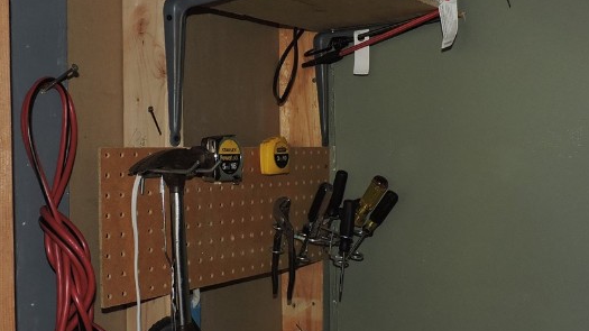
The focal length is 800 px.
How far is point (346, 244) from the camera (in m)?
1.242
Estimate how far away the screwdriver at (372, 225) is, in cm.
128.0
